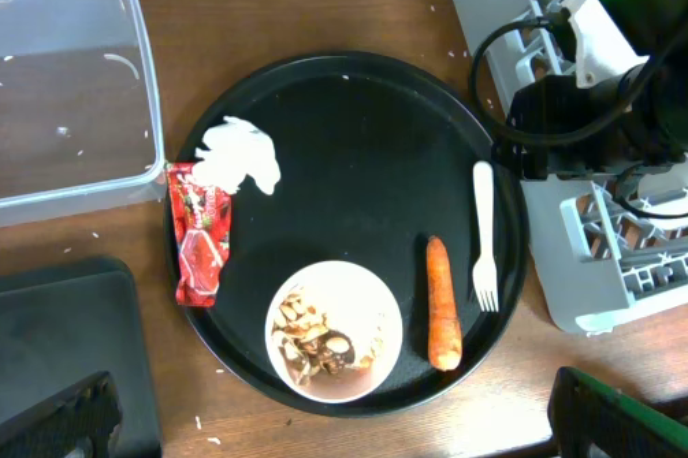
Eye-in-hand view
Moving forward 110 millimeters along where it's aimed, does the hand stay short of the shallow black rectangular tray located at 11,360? Yes.
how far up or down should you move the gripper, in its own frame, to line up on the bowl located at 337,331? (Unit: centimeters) 18.2 centimeters down.
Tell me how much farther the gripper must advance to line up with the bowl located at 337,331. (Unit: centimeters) ~25.5 centimeters.
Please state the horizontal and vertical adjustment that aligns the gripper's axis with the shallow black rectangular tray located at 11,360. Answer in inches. 10.9 inches to the left, 7.3 inches down.
